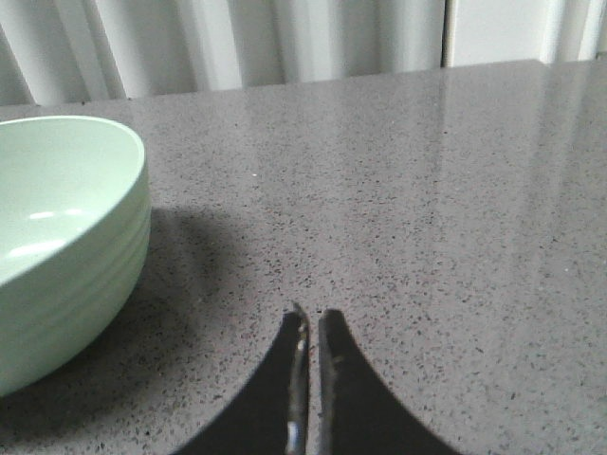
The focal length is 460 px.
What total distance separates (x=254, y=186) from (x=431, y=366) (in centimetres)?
22.7

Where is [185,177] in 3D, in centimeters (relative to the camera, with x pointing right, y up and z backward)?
(-11.3, 3.7, -43.2)

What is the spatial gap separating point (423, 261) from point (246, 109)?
13.37 inches

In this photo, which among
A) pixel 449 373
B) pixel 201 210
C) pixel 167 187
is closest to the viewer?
pixel 449 373

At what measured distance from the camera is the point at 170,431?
222 millimetres

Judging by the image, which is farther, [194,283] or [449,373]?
[194,283]

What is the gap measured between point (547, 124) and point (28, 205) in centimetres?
44.9

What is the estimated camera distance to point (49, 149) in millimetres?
317

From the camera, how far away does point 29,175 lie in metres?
0.32

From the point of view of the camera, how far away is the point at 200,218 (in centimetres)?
37.3

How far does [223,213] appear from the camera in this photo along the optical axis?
0.38 meters

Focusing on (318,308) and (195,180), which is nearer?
(318,308)

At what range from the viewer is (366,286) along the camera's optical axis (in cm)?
29.0

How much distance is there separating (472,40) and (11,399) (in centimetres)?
59.7

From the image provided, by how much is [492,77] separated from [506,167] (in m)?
0.23

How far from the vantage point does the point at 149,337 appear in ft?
0.89

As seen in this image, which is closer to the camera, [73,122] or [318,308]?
[318,308]

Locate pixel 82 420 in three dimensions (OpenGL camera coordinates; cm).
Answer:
(-11.1, -10.0, -23.1)

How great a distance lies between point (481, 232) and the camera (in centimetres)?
32.3

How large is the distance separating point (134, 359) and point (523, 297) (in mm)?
224

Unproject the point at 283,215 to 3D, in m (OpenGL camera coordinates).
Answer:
(-0.019, 0.002, -0.364)

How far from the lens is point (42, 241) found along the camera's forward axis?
329 mm

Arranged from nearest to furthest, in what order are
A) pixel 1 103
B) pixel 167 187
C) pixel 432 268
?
pixel 432 268
pixel 167 187
pixel 1 103
